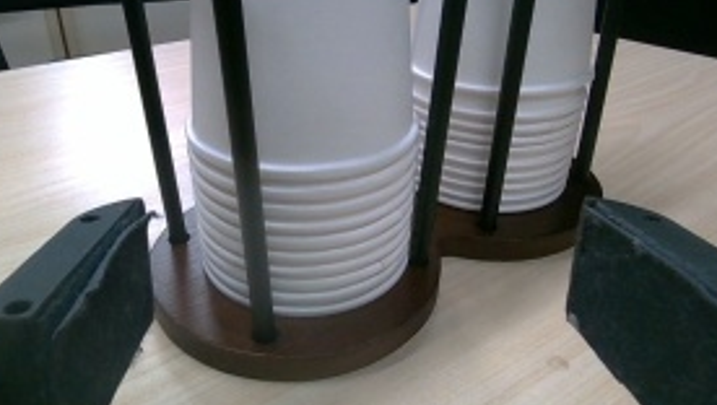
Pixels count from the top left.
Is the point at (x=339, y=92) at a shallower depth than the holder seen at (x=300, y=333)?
Yep.
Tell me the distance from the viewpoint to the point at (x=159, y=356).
Roughly 18 cm.
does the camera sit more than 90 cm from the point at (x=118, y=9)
Yep.
